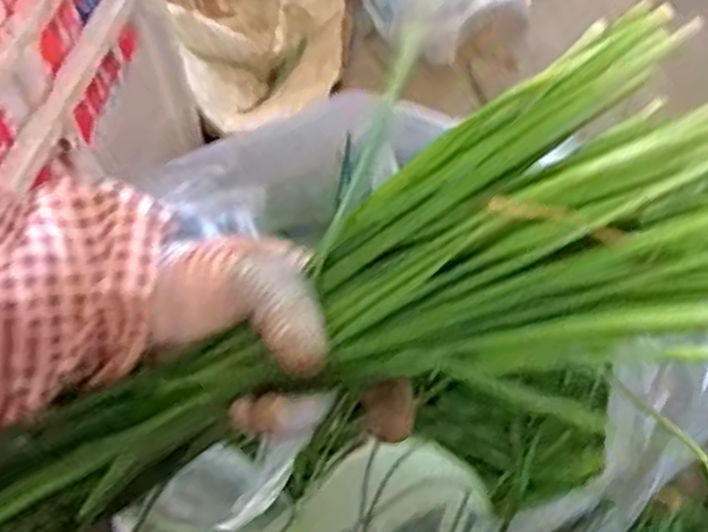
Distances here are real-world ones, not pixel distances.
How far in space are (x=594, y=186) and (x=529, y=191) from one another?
25 millimetres

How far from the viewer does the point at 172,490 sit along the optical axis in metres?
0.69

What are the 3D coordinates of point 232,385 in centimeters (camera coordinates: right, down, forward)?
(-4.6, 5.1, 34.1)

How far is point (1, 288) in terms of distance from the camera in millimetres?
343

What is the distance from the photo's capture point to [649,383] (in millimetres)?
739

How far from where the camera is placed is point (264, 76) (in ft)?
4.47

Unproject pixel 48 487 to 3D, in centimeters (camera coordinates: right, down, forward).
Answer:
(-12.0, 9.4, 34.9)

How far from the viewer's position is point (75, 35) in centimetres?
88.1

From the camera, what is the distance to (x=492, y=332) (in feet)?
0.99

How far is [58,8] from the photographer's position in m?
0.83

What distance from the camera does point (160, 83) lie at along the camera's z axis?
109.4cm

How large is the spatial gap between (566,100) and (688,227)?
0.07m

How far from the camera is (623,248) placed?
0.951 feet

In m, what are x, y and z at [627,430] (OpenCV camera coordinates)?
(0.268, 0.160, 0.716)
